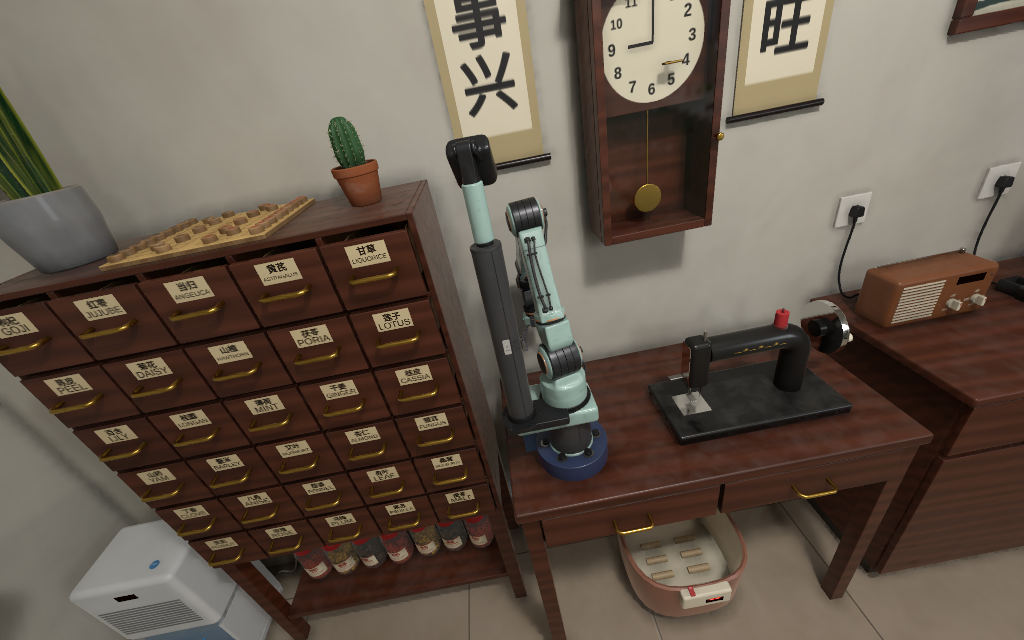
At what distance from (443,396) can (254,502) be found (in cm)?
57.5

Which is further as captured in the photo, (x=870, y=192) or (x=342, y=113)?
(x=870, y=192)

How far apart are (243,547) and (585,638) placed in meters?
1.05

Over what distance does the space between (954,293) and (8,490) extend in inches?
102.94

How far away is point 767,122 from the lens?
0.97 meters

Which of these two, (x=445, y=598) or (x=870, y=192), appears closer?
(x=870, y=192)

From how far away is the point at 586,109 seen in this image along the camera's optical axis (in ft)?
2.89

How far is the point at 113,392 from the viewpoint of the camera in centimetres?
79.5

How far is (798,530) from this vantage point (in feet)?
4.65

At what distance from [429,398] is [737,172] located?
953 mm

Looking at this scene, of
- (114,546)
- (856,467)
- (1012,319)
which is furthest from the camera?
(114,546)

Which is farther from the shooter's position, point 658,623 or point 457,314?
point 658,623

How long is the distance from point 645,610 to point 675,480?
2.408ft

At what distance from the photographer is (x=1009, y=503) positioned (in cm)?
106.9

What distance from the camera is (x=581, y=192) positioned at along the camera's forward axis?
1013 mm

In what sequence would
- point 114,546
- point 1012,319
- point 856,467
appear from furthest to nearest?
point 114,546 > point 1012,319 > point 856,467

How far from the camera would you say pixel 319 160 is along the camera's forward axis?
91.9cm

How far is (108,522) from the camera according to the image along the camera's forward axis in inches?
53.96

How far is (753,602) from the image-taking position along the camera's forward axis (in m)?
1.26

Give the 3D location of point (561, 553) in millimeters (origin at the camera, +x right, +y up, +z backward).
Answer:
(185, -872, -1489)

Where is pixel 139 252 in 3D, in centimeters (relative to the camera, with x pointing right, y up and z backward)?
(-69.9, 12.7, -74.8)

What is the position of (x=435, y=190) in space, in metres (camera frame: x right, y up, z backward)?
(-0.187, 0.317, -0.976)

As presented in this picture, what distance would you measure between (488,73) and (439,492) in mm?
1009
